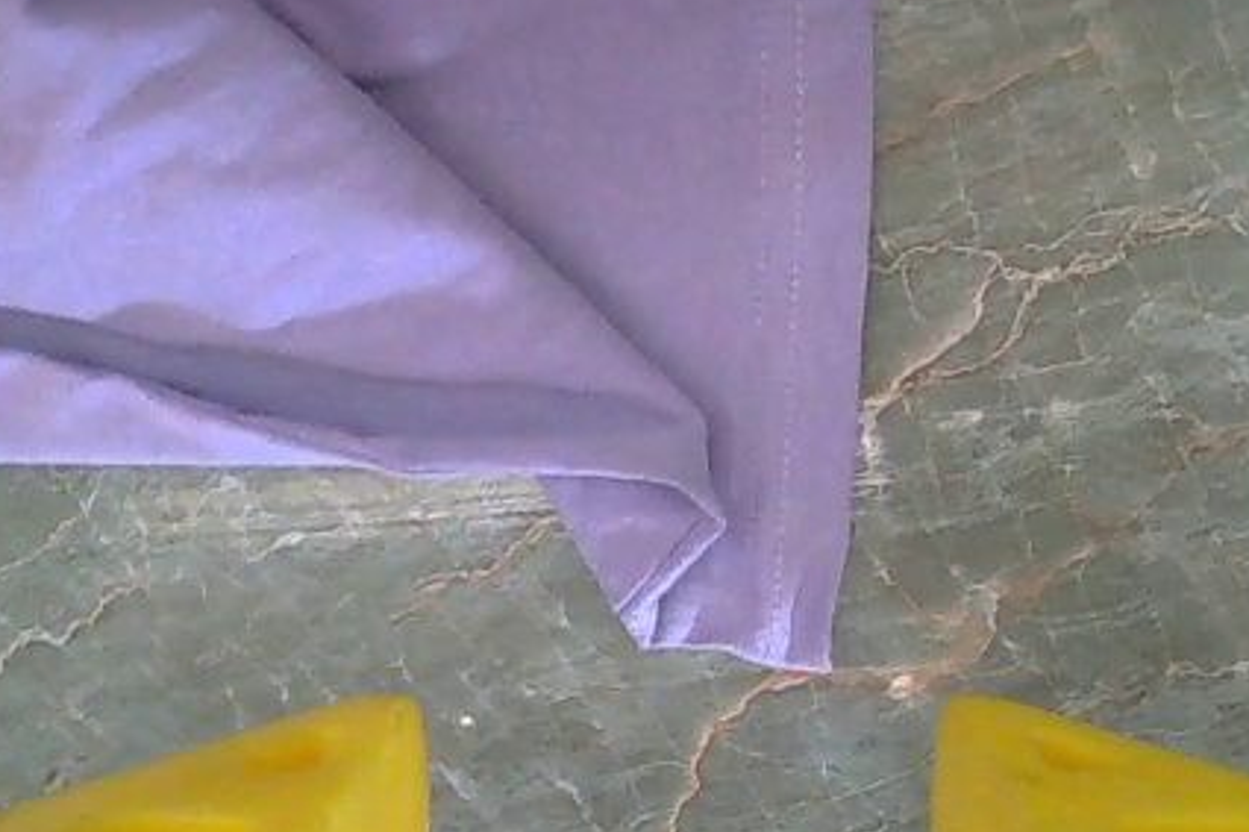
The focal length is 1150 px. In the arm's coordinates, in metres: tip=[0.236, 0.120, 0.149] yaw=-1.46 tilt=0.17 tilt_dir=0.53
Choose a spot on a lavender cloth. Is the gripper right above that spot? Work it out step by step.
Lavender cloth: pixel (292, 42)
Going straight down, the gripper lands at: (730, 298)
Error right in the image ≈ -0.075 m
Error up in the image ≈ 0.049 m
Image right, in the arm's axes = (cos(yaw), sin(yaw)) = (cos(-1.46), sin(-1.46)) = (0.111, -0.994)
Image up, in the arm's axes = (-sin(yaw), cos(yaw)) = (0.994, 0.111)
Move = error right × image right + error up × image up = -0.075 × (0.111, -0.994) + 0.049 × (0.994, 0.111) = (0.040, 0.080) m
Target = tip + move = (0.236, 0.120) + (0.040, 0.080) = (0.276, 0.200) m
Distance to move = √(0.040² + 0.080²) = 0.089 m
Lined up (within 0.02 m)? 0.089 ≥ 0.02, so no
